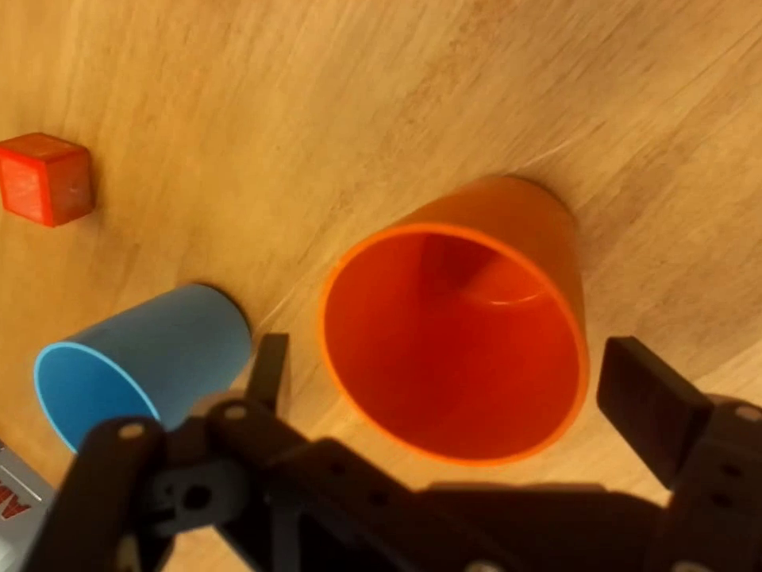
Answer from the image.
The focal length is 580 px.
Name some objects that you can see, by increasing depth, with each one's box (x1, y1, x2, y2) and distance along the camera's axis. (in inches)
orange cup: [320, 176, 589, 465]; 8.9 in
blue cup: [34, 284, 251, 452]; 9.8 in

